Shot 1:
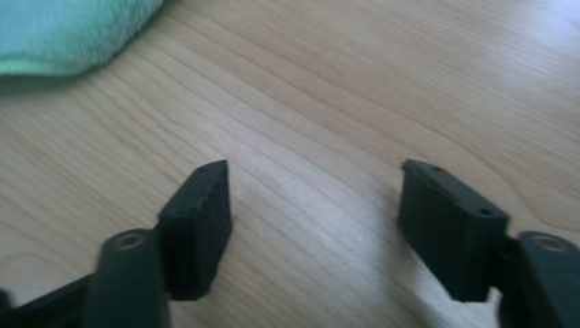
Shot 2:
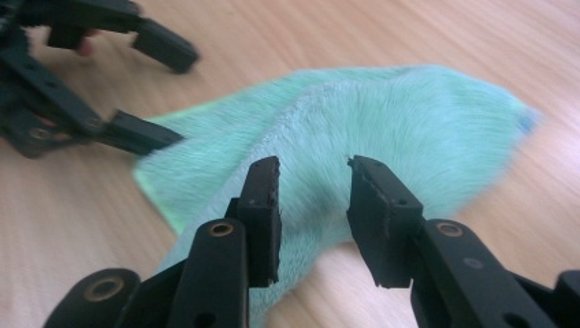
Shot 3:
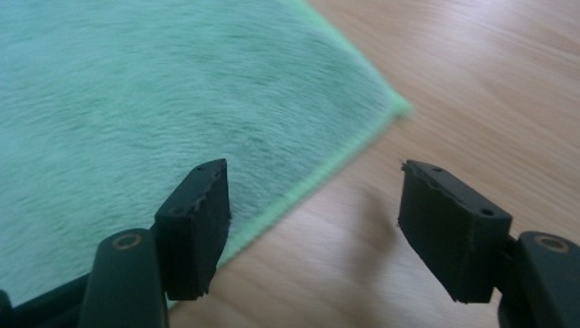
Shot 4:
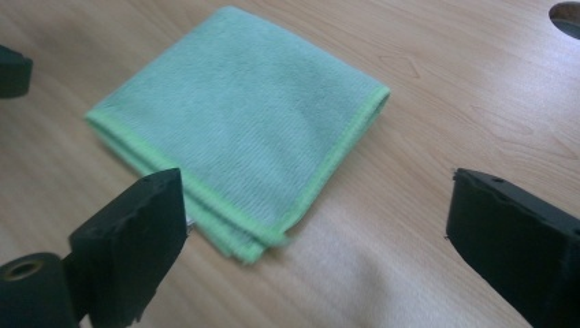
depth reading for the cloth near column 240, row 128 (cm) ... 15
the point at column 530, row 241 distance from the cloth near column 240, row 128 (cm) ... 12
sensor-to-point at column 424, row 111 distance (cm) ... 19
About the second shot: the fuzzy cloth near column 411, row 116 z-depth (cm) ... 19
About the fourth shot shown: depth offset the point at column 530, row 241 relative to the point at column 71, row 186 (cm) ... -10
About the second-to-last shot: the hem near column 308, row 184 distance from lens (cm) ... 11
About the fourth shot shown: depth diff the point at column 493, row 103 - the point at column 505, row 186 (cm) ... 11
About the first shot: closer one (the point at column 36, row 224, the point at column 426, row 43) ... point at column 36, row 224
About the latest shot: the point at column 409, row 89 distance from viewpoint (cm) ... 20
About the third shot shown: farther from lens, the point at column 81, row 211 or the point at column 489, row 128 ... point at column 489, row 128
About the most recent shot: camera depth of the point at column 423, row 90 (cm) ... 20
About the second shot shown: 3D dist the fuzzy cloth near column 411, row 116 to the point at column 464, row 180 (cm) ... 5
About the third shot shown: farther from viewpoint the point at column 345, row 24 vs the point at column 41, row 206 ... point at column 345, row 24
